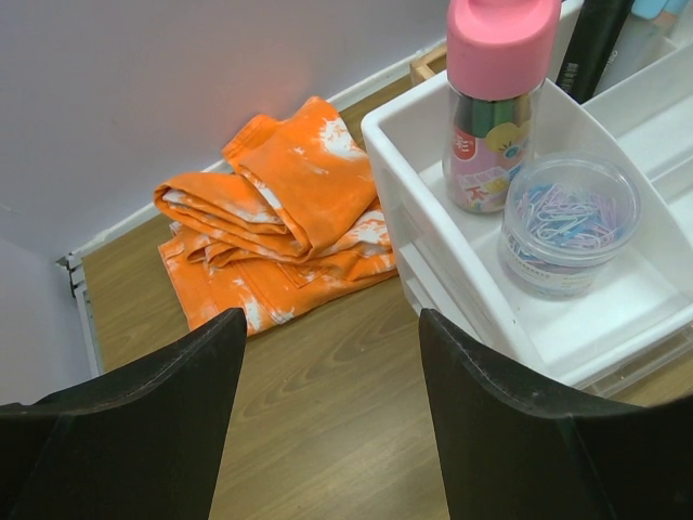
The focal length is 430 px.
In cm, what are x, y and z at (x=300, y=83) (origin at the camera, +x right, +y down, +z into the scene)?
(-6.8, -25.1, 58.5)

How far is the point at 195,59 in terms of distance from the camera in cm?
49.6

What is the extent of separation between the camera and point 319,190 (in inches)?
18.35

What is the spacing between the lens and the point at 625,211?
7.60 inches

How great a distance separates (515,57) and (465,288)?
0.110m

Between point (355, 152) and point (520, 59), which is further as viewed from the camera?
point (355, 152)

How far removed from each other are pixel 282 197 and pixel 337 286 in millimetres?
112

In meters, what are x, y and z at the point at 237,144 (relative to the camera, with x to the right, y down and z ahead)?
(-0.158, -0.170, 0.597)

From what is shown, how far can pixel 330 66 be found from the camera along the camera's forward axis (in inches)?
23.07

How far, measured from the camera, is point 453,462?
10.6cm

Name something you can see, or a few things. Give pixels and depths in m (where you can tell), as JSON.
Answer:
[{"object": "clear bottle", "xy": [493, 103]}, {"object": "folded cloth", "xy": [276, 228], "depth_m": 0.464}, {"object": "round jar", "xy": [569, 222], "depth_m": 0.204}]

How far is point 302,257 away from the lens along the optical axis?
0.453 metres

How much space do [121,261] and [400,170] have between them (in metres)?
0.493

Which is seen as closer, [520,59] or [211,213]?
[520,59]

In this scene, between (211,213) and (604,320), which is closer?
(604,320)

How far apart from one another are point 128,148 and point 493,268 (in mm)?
498

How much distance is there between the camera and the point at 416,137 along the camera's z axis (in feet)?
0.822

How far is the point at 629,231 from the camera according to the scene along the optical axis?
0.621ft
